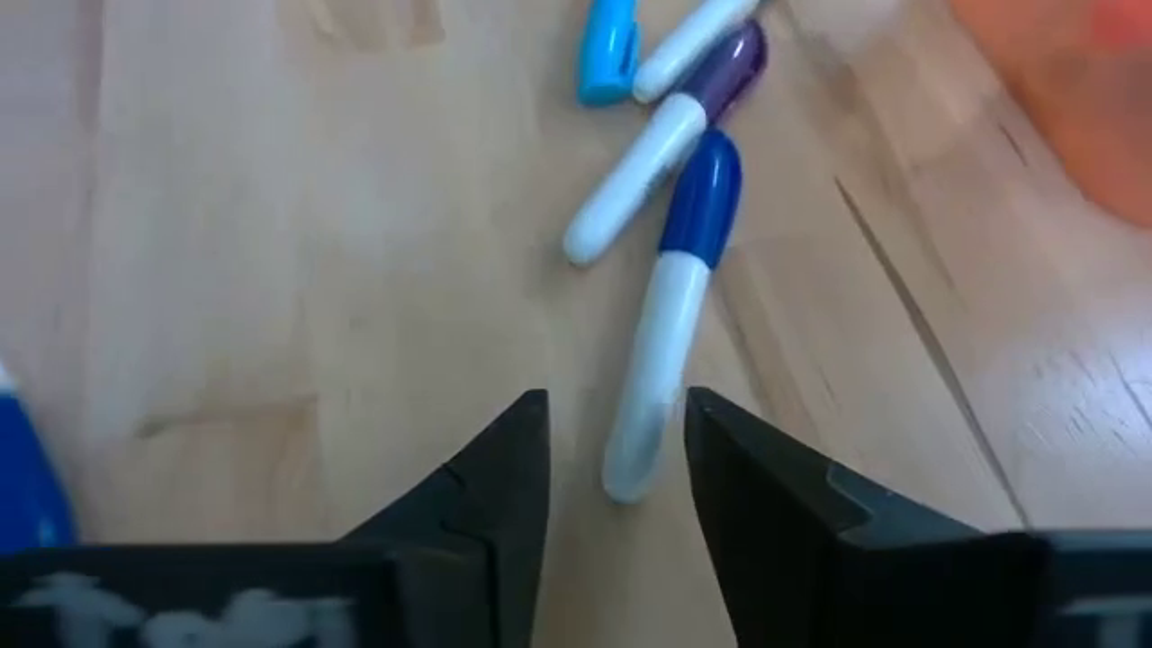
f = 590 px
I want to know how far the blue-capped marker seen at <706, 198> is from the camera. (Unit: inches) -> 5.2 in
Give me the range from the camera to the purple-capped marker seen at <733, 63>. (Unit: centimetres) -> 15.2 cm
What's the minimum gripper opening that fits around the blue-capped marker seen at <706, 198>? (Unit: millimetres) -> 11 mm
